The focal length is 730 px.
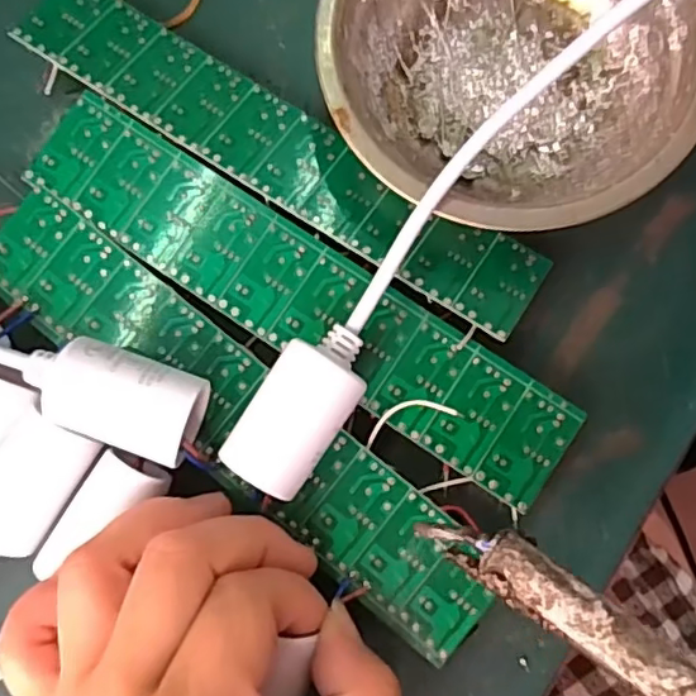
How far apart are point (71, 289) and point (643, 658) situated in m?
0.204

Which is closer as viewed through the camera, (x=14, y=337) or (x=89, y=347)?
(x=89, y=347)

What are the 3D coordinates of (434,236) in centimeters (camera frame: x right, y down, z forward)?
(3.0, -3.8, 24.9)

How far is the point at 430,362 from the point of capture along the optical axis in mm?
241

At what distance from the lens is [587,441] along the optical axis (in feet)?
0.815

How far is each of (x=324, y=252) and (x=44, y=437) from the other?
106mm

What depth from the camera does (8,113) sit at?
279 millimetres

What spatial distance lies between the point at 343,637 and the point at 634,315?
14.8 cm

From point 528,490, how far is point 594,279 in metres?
0.082

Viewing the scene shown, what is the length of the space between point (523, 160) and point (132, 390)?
159mm

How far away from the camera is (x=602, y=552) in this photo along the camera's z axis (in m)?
0.238

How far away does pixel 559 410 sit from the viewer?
0.774 feet

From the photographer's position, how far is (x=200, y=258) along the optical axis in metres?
0.250

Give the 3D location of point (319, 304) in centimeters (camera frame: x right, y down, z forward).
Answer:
(-0.9, -1.5, 24.4)

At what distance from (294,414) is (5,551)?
0.104 m

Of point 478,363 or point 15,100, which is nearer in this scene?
point 478,363

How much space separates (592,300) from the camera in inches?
10.19

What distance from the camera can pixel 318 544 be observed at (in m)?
0.236

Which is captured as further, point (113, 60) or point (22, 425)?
point (113, 60)

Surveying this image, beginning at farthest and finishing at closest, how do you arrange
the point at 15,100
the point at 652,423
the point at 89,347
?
the point at 15,100 > the point at 652,423 > the point at 89,347

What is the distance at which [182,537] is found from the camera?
0.648ft

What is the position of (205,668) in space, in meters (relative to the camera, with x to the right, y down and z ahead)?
(-0.034, 0.077, 0.177)

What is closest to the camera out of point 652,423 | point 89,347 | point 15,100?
point 89,347
